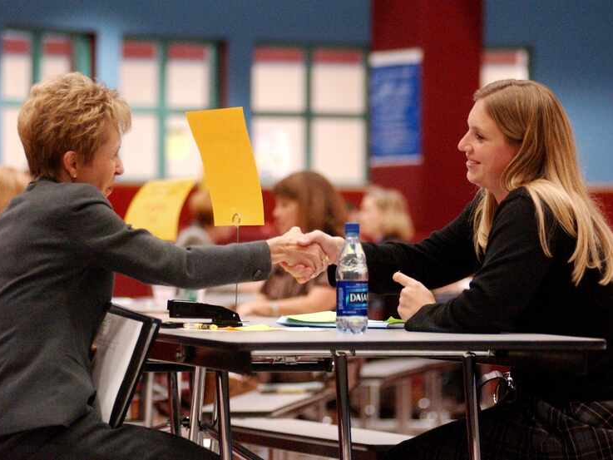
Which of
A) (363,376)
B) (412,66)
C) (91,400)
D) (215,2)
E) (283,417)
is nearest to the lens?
(91,400)

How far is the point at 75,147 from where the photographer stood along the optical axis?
13.3ft

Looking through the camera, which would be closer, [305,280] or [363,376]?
[305,280]

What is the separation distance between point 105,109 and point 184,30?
62.8 feet

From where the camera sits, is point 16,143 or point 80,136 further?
point 16,143

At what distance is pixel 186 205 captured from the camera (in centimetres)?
1906

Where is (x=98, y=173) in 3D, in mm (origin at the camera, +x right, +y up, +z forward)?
(-411, 112, 4146)

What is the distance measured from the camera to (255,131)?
972 inches

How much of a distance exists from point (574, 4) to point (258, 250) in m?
21.1

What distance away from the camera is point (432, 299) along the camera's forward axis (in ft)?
14.6

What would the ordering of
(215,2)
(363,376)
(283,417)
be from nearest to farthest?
(283,417), (363,376), (215,2)

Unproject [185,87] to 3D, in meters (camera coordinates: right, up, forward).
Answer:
(-1.55, 1.83, 27.05)

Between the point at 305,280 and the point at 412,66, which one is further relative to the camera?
the point at 412,66

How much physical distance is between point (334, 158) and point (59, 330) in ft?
70.7

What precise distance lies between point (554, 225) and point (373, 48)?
13731 millimetres

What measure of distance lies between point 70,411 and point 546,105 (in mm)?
1376

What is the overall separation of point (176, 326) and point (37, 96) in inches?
26.2

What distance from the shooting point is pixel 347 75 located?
25.7 meters

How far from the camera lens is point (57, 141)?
406cm

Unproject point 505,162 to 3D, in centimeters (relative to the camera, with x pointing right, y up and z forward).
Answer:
(44, 15, 460)

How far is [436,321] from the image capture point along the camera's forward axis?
4.18 m

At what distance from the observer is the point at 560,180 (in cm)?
446

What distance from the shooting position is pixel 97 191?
394cm
